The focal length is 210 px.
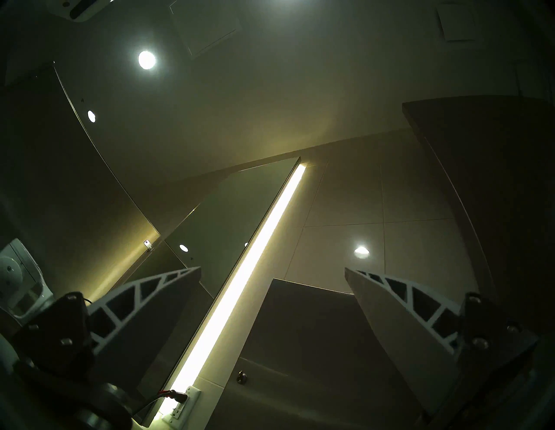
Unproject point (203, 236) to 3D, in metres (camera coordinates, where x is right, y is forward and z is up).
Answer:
(-0.334, 0.991, -0.113)

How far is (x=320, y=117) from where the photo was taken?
1.458 m

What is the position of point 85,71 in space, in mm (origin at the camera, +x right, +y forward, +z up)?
(-2168, 1849, 1630)

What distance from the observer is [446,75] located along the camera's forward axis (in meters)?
0.999

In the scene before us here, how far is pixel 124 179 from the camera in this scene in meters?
2.832

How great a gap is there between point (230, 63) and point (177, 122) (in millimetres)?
808

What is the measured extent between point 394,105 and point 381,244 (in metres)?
1.076

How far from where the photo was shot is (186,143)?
2.043 m

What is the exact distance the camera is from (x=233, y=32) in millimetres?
1275

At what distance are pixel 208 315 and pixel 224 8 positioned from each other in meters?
1.782

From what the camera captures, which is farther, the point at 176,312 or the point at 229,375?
the point at 229,375

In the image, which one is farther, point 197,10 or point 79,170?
point 197,10

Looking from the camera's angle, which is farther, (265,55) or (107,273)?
(265,55)

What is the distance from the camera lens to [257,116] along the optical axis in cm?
161.9

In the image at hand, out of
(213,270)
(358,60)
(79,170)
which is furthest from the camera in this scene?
(358,60)

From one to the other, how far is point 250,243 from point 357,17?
1.381m

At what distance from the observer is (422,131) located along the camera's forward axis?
63.7cm

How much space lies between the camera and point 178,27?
4.404 ft

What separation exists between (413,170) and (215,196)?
1.113m

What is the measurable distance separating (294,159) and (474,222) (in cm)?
112.3

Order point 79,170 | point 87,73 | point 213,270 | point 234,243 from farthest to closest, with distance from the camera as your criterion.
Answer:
point 87,73, point 79,170, point 234,243, point 213,270

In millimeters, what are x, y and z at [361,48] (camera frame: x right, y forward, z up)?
(526, 1104, 975)

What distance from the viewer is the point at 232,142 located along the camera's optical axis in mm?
1849
